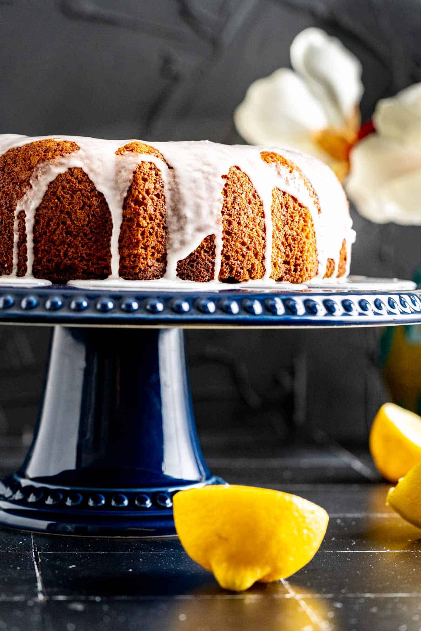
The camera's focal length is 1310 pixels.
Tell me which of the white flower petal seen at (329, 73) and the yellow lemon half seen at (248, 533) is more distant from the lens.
The white flower petal.
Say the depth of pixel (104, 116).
Approx. 854 millimeters.
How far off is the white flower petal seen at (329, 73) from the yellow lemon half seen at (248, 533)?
Approx. 367 millimeters.
